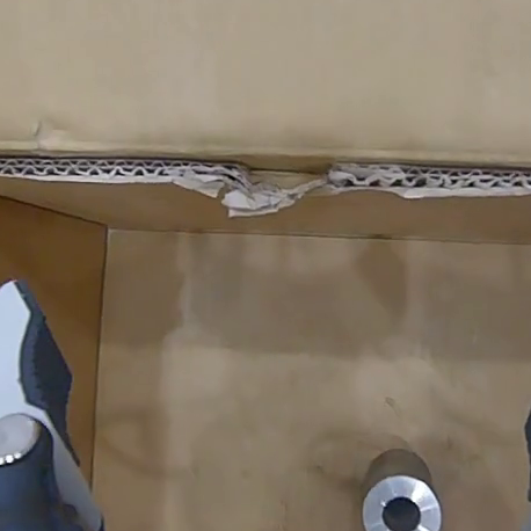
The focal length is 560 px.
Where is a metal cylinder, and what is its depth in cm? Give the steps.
Position in the image: (401, 504)
Edge pixels: (363, 502), (438, 502)
Apparent span = 438 − 363 = 75 px
True span ≈ 3.8 cm
Distance from the camera = focal length × true span / apparent span = 560 × 3.8 / 75 = 28.4 cm
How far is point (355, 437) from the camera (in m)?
0.33
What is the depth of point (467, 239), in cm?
31.6
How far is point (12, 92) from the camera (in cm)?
18.0
